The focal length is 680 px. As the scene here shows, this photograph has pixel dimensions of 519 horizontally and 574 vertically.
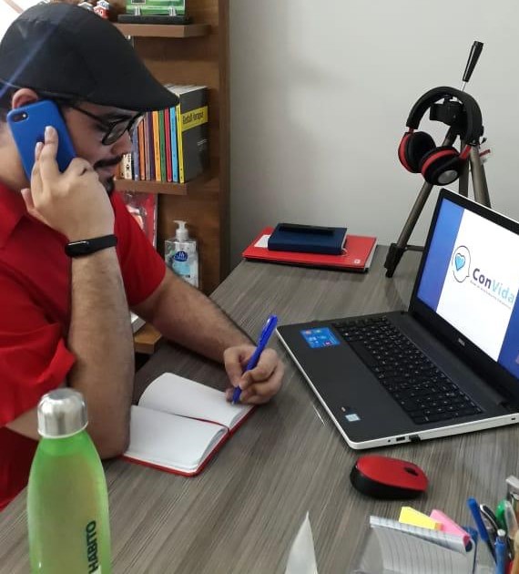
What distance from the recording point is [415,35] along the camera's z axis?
1.78 meters

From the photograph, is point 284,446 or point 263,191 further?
point 263,191

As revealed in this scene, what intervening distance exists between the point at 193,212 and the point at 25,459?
1063 millimetres

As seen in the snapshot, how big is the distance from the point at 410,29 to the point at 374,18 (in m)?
0.10

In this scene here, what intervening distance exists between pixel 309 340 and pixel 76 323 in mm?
450

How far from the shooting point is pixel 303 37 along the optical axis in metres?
1.86

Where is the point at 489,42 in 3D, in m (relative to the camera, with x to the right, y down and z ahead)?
(0.58, -0.62, 1.74)

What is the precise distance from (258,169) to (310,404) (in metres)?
1.08

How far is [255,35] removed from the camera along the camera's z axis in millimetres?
1892

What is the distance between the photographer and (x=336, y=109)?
6.24ft

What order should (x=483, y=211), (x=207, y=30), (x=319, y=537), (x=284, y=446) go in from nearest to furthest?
(x=319, y=537) < (x=284, y=446) < (x=483, y=211) < (x=207, y=30)

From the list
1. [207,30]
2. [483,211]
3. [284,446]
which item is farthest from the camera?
[207,30]

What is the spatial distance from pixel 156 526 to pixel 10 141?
24.6 inches

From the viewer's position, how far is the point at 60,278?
3.69 feet

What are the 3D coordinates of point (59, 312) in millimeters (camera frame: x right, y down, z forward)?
(-328, 43, 1122)

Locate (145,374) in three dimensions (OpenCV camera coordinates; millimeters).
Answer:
(-198, 152, 1184)

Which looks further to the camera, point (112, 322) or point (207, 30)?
point (207, 30)

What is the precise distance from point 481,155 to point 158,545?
1.10 metres

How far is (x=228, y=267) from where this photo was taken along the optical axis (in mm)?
2107

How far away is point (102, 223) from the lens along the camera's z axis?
106cm

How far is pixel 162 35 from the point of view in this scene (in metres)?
1.72

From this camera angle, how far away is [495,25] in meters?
1.72

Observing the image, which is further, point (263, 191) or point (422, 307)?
point (263, 191)
